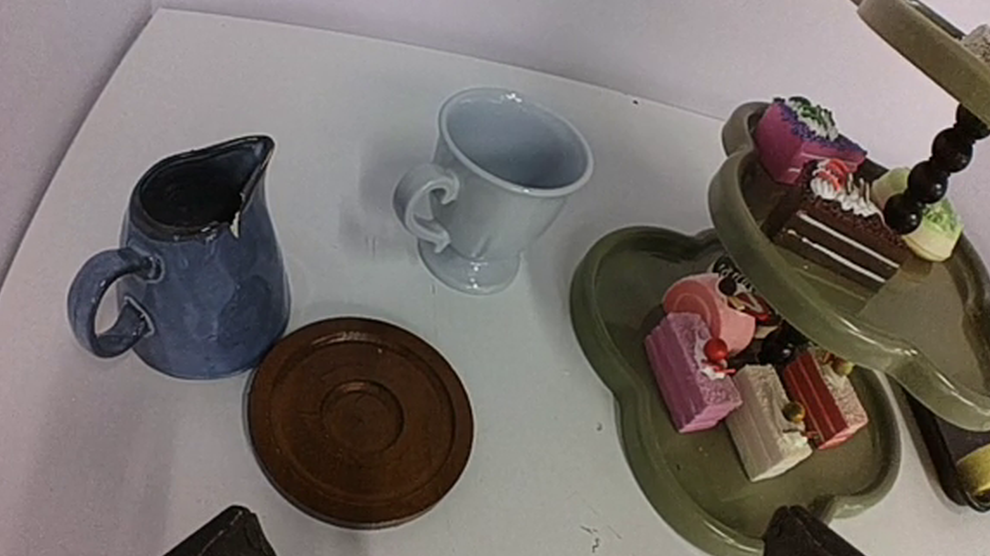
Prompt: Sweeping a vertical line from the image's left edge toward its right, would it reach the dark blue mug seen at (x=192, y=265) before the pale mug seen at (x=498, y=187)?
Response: Yes.

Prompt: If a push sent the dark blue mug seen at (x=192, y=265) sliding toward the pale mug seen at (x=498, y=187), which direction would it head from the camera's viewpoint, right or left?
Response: Right.

